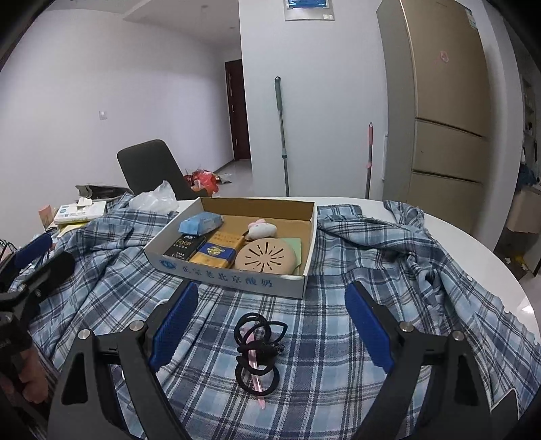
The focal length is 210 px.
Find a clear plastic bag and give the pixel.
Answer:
[154, 201]

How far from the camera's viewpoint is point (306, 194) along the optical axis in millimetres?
1474

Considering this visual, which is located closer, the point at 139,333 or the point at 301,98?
the point at 139,333

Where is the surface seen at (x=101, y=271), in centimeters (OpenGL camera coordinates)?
(-30.0, -8.2, -27.5)

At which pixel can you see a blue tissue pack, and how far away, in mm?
(200, 224), 331 mm

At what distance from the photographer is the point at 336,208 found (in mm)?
428

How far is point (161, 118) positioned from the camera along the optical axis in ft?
6.567

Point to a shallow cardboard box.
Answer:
(233, 276)

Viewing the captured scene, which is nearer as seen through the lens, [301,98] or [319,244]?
[319,244]

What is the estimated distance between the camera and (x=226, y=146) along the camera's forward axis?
3851 mm

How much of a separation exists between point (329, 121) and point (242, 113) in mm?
3099

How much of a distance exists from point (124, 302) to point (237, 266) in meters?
0.181

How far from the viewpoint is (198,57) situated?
236.8cm

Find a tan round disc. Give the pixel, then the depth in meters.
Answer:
(265, 256), 0.277 meters

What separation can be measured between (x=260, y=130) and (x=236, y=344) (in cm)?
137.1

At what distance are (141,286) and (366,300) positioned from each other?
0.303m

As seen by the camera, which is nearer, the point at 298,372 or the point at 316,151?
the point at 298,372

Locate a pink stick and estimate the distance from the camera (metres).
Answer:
(256, 380), 0.149 metres

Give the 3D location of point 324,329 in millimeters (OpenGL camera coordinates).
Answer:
(58, -109, -196)

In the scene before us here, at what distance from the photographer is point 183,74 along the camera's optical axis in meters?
2.171

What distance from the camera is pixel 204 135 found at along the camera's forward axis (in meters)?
3.005

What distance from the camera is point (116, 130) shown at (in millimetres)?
1405

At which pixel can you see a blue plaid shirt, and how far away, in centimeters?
(338, 332), 18.9 centimeters
